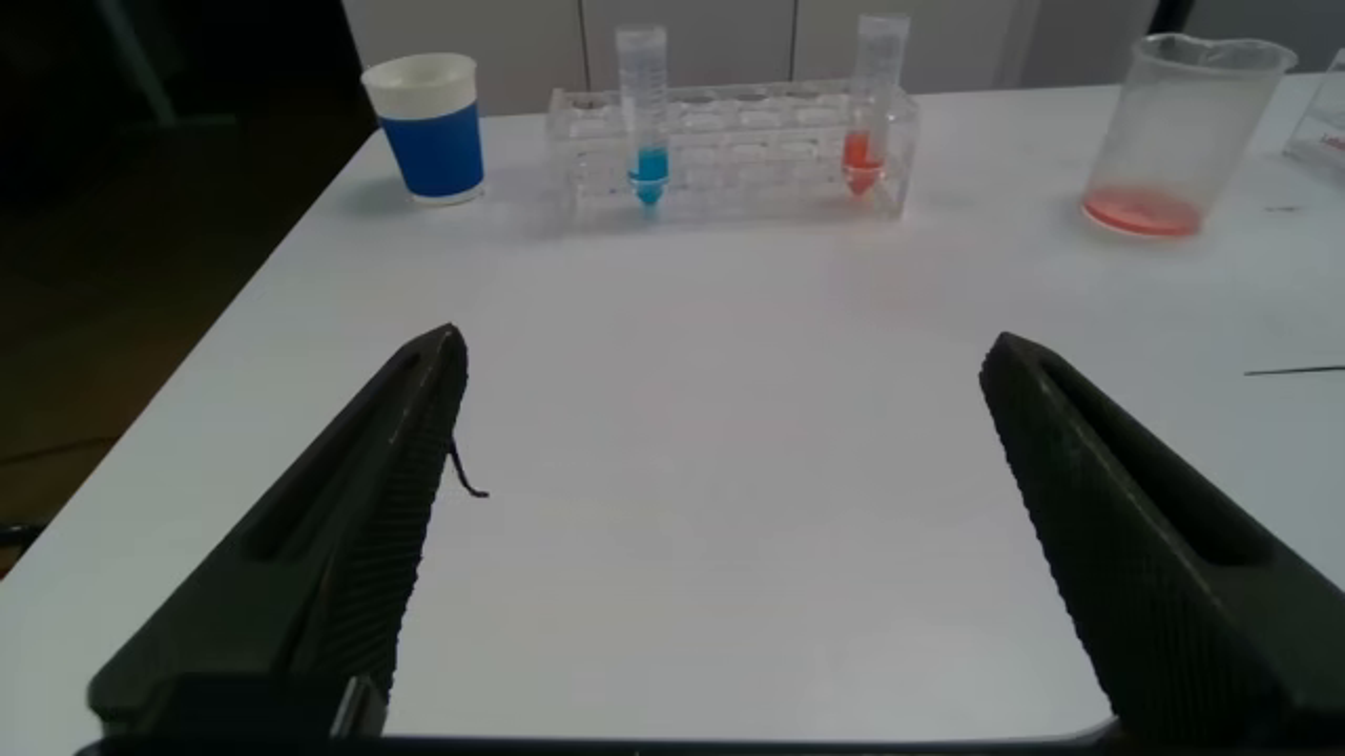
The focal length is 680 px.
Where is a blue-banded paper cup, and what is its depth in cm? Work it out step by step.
Position in the image: (423, 85)
Edge pixels: (417, 54), (428, 203)
Size in pixels = sqrt((428 - 417)**2 + (203 - 54)**2) = 149 px
Actual size ~ 10.5 cm
Depth = focal length * actual size / size in pixels = 680 * 10.5 / 149 = 47.9 cm
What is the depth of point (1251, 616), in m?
0.066
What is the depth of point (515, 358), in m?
0.366
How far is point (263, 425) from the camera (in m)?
0.333
